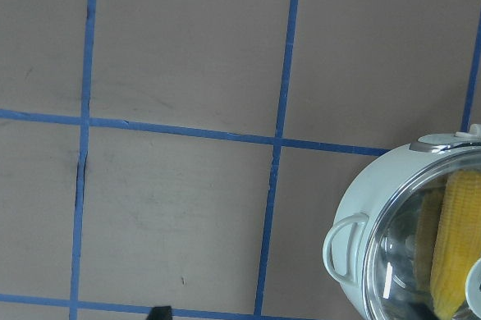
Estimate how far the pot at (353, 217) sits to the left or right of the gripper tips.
right by 86 mm
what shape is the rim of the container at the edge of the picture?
the rim is round.
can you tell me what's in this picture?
a white pot with a handle and something yellow showing inside its metal rim sits on a greyish tiled surface with blue lines, cut off by the right edge.
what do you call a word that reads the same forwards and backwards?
a palindrome
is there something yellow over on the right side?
yes, there's something yellow on the right side.
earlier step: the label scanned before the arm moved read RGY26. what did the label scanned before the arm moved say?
it said RGY26.
